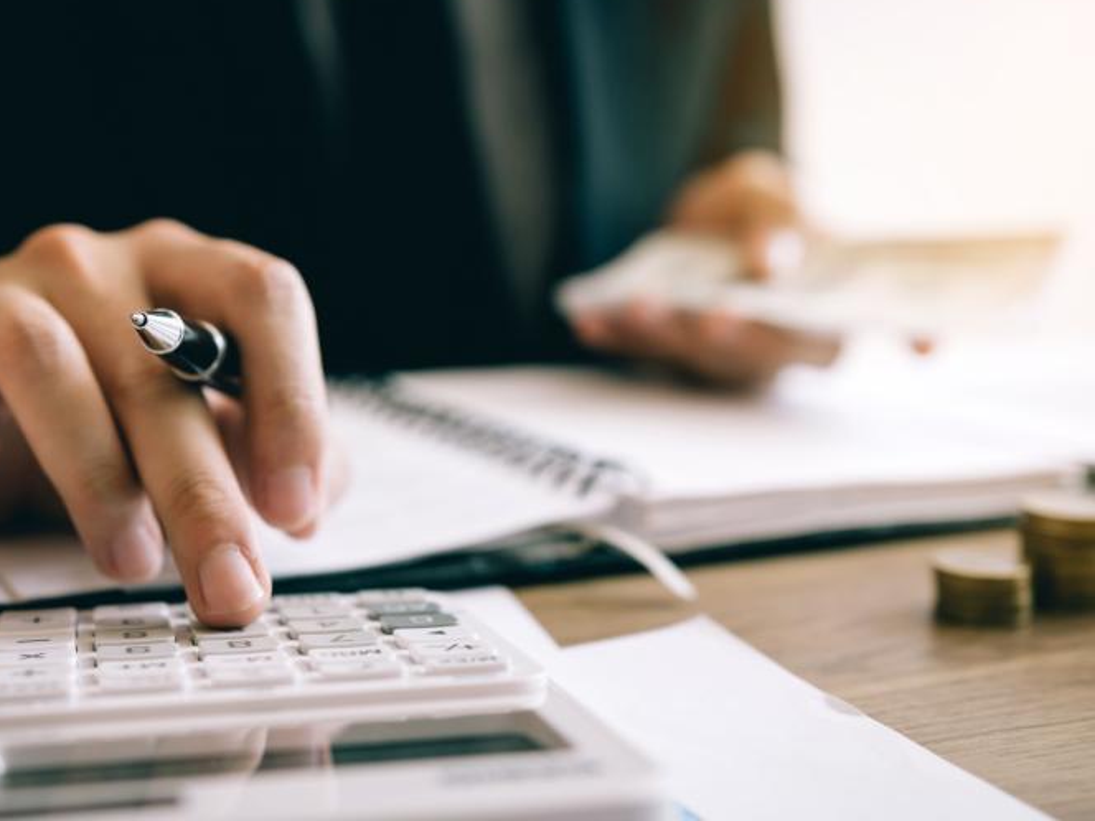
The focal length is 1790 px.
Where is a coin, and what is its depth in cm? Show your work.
Position in the image: (982, 587)
Endpoints: (934, 574), (1031, 600)
Apparent size = √((1031 − 934)² + (600 − 574)²) = 100 px
Actual size ≈ 2.3 cm
Depth = focal length × actual size / apparent size = 1790 × 2.3 / 100 = 41.2 cm
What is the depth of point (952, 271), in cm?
59.2
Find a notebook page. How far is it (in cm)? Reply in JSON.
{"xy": [358, 528], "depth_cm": 44.1}
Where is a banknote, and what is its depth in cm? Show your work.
Position in the image: (833, 282)
Endpoints: (556, 292), (1046, 277)
Apparent size = √((1046 − 556)² + (292 − 277)²) = 490 px
Actual size ≈ 17.1 cm
Depth = focal length × actual size / apparent size = 1790 × 17.1 / 490 = 62.5 cm
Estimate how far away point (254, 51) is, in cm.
82.0
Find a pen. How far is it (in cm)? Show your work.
Position in the image: (192, 348)
Endpoints: (134, 314), (241, 381)
Apparent size = √((241 − 134)² + (381 − 314)²) = 126 px
Actual size ≈ 2.8 cm
Depth = focal length × actual size / apparent size = 1790 × 2.8 / 126 = 39.8 cm
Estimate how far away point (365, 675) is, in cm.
33.2
